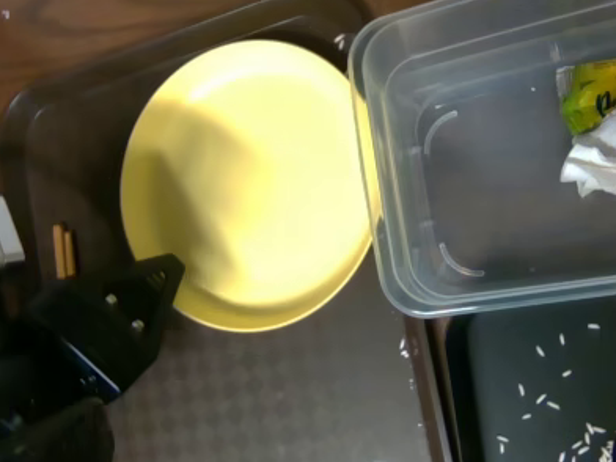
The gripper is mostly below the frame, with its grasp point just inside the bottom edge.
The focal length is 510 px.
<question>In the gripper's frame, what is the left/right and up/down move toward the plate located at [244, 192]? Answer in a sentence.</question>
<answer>It's 7.8 centimetres left and 3.2 centimetres down in the gripper's frame.</answer>
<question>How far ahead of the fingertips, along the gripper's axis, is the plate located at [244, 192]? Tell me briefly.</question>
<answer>26.1 centimetres in the pointing direction.</answer>
